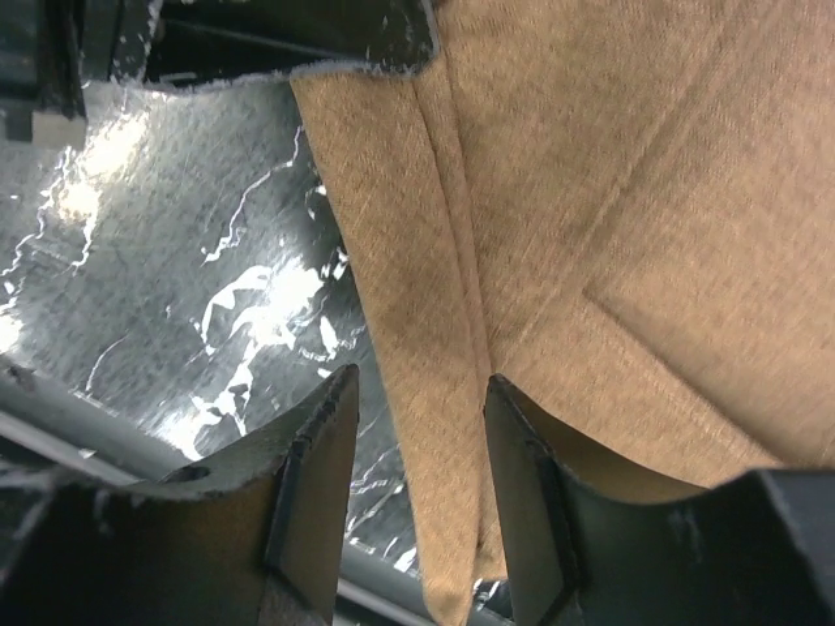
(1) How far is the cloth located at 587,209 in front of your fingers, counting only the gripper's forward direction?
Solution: I'd say 5.2 cm.
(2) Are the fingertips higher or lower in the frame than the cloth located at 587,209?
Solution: In the frame, the fingertips appear lower than the cloth located at 587,209.
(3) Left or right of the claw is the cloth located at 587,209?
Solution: I'd say right.
